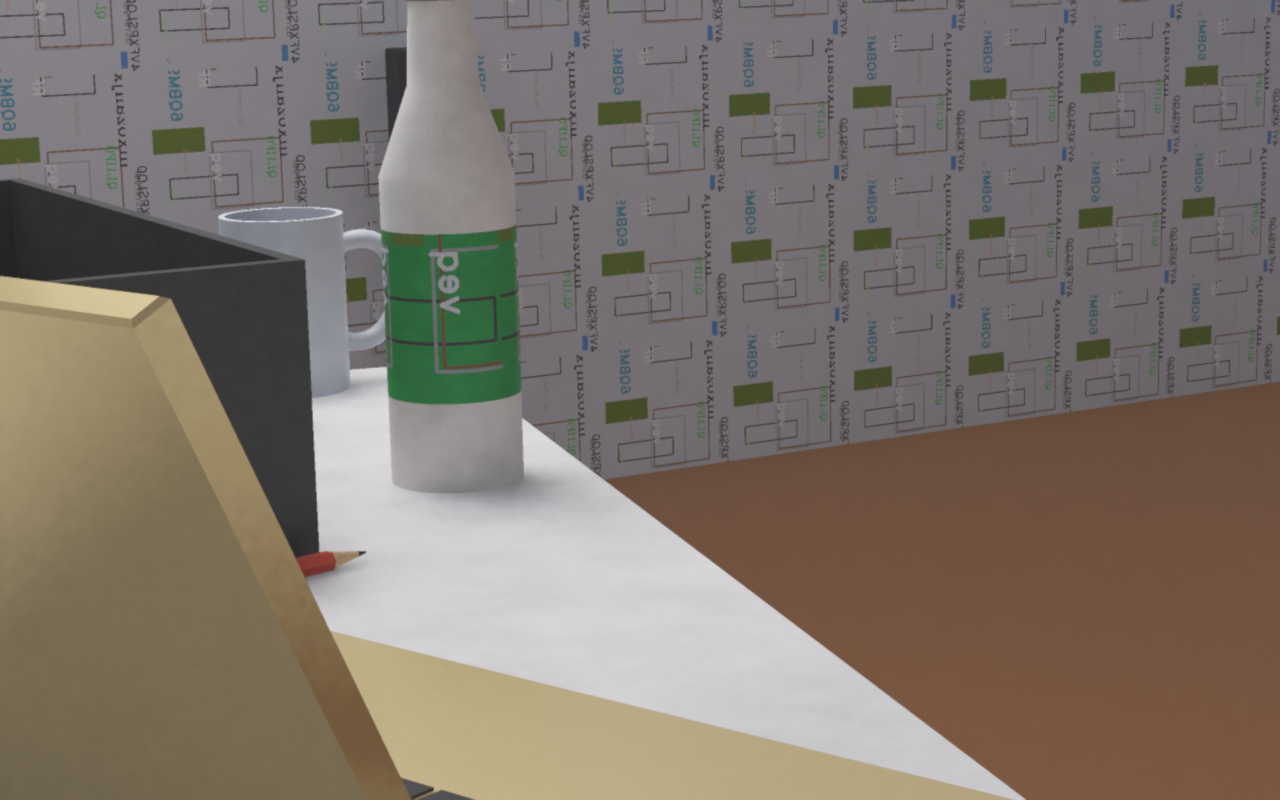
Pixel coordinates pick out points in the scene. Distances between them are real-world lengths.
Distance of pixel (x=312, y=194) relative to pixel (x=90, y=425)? Just about 4.18 m.
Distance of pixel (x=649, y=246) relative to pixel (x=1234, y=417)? Just about 1.46 m.
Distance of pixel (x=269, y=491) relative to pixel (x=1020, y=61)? Just about 4.50 m.
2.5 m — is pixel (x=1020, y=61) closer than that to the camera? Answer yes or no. No.
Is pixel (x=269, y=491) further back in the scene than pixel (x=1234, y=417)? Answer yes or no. No.
